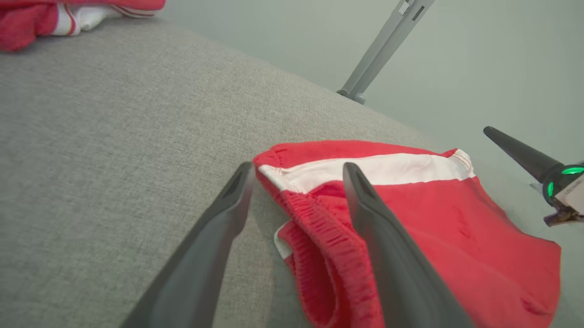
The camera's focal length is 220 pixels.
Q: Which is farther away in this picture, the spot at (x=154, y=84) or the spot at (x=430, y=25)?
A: spot at (x=430, y=25)
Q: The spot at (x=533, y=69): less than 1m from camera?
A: yes
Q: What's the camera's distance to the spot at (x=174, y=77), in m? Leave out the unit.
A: 0.198
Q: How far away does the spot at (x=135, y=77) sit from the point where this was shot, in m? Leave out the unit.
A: 0.179
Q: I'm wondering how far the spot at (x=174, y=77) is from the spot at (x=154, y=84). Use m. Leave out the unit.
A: 0.020
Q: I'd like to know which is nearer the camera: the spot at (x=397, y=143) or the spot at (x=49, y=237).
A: spot at (x=49, y=237)
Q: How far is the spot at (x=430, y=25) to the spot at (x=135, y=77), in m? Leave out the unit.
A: 0.647
